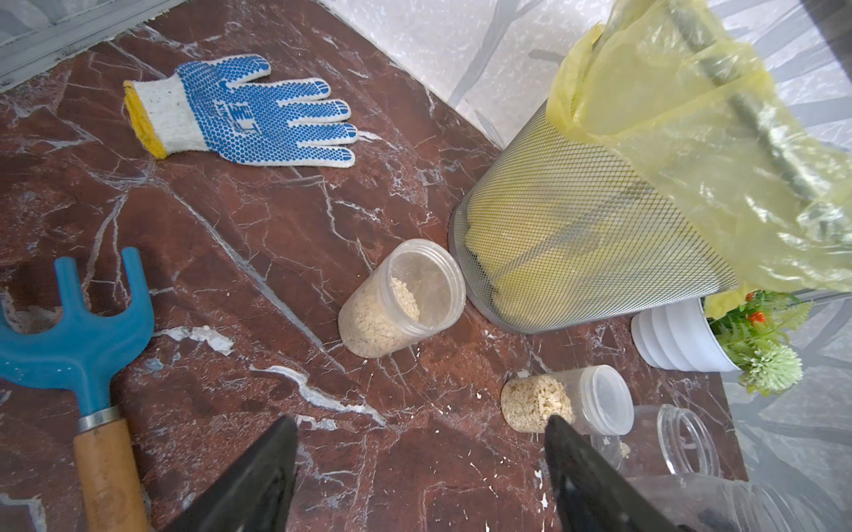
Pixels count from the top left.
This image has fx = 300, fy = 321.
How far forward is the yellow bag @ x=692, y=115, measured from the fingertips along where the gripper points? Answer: 10.9cm
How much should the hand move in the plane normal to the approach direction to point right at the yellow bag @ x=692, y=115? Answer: Right 14.0cm; up 8.3cm
